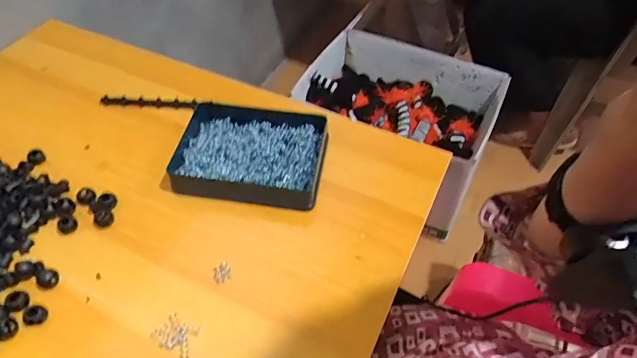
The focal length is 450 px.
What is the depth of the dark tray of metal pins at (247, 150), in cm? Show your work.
Edge pixels: (177, 146), (323, 165)
Real size: about 15.5 cm
Apparent size = sqrt((323 - 177)^2 + (165 - 146)^2) = 147 px
Depth = focal length * real size / apparent size = 450 * 15.5 / 147 = 47.4 cm
